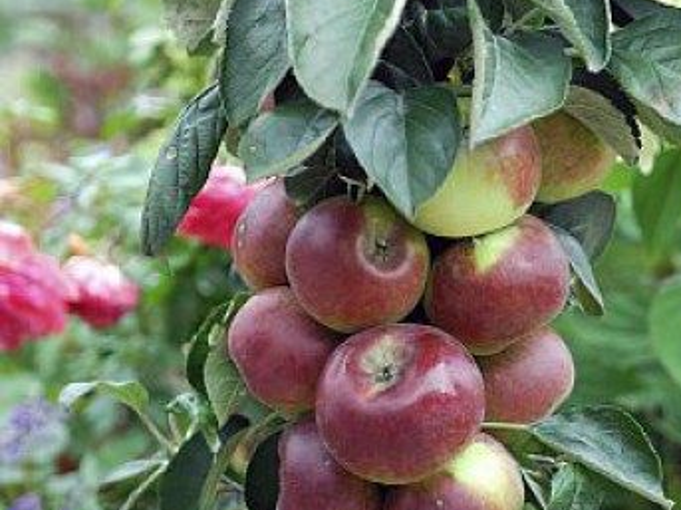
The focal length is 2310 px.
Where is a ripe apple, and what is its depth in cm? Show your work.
Position in the image: (400, 401)
Endpoints: (322, 437), (477, 368)
Apparent span = √((477 - 322)² + (437 - 368)²) = 170 px
Real span ≈ 7.5 cm
Distance = focal length × real span / apparent span = 2310 × 7.5 / 170 = 101.9 cm
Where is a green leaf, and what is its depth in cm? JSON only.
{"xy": [350, 10], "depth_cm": 96.4}
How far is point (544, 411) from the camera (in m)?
1.118
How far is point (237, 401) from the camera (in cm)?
118.5
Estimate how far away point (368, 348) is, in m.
1.037
